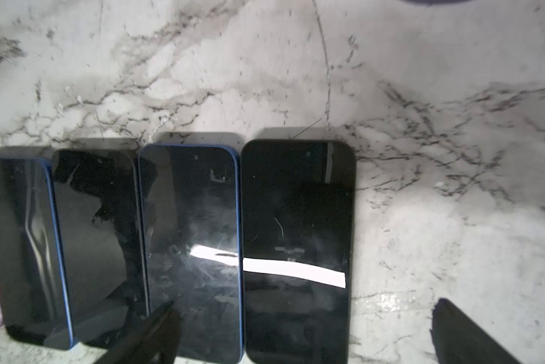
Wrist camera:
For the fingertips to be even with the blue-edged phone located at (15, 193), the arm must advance 10.3 centimeters.
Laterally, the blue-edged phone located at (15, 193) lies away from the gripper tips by 21.5 centimeters left.
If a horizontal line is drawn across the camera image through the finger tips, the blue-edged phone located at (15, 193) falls above it.
